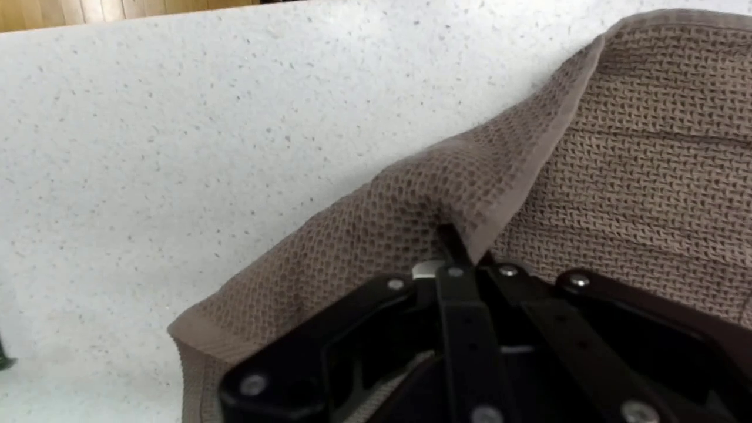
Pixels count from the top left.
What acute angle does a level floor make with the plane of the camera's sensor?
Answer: 15°
